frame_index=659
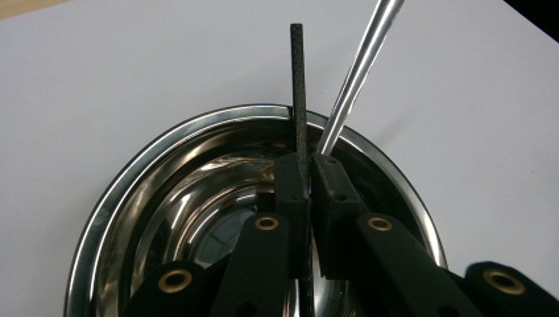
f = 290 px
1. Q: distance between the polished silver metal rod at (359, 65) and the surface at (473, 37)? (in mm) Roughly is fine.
222 mm
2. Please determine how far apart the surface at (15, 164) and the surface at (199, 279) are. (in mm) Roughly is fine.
149 mm
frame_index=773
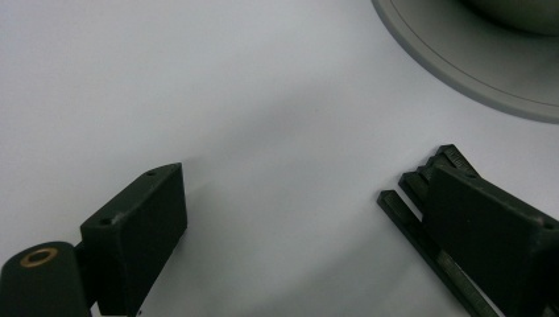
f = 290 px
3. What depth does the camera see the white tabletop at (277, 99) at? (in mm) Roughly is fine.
118 mm
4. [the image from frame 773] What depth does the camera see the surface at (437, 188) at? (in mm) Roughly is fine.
82 mm
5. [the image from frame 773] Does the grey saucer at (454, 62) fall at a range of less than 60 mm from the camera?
no
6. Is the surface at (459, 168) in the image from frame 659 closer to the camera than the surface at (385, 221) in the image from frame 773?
no
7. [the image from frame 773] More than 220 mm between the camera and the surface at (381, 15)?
no
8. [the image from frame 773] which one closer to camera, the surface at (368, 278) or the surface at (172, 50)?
the surface at (368, 278)
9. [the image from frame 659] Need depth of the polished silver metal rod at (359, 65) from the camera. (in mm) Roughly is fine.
125 mm
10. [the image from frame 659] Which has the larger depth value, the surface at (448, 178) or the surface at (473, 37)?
the surface at (473, 37)
